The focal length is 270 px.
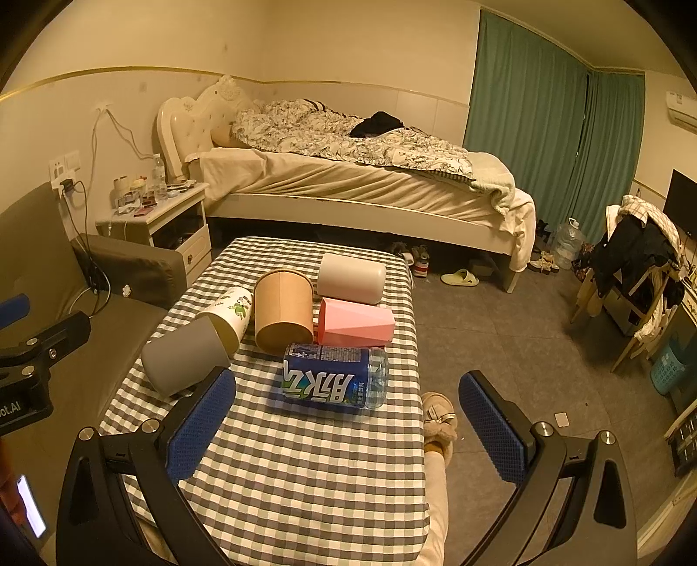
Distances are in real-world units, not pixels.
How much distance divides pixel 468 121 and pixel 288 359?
2919 millimetres

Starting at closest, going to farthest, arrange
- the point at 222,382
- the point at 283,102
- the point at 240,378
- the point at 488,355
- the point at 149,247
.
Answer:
the point at 222,382 → the point at 240,378 → the point at 149,247 → the point at 488,355 → the point at 283,102

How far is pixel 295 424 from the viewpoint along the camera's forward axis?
0.882 ft

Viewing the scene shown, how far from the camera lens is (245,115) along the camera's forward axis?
1.315m

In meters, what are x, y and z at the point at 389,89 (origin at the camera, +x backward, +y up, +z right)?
(-2.035, 1.968, 0.399)

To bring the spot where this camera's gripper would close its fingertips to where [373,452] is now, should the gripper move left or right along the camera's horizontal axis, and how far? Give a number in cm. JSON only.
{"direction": "right", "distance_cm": 2.5}

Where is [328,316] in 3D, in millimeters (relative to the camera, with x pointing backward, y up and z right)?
(-327, -30, -24)

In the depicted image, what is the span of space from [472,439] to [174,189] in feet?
5.185

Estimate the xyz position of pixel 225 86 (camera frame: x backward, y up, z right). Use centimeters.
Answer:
(-139.4, 152.4, -91.1)

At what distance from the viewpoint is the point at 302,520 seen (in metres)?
0.182

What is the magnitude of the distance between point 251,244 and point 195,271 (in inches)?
34.00

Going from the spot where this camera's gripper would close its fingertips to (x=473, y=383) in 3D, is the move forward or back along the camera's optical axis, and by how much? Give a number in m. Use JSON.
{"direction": "back", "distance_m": 0.034}

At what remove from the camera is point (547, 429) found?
0.062 metres

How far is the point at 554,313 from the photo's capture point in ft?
4.430

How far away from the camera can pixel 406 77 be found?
1.935 meters

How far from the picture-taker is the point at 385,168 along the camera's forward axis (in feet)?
3.872

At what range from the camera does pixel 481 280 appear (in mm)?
1554

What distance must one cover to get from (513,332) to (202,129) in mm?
2127

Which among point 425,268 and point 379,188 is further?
point 425,268

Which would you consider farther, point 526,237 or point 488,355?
point 526,237

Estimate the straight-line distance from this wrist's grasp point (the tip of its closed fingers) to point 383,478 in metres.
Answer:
0.185

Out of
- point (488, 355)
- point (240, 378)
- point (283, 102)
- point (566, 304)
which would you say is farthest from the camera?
point (283, 102)

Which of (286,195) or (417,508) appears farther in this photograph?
(286,195)

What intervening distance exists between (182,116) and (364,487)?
173.2 cm

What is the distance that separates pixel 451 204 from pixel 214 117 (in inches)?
62.14

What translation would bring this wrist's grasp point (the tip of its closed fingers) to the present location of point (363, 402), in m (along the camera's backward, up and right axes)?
(-0.132, -0.078, 0.015)

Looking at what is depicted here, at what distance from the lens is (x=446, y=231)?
4.183 feet
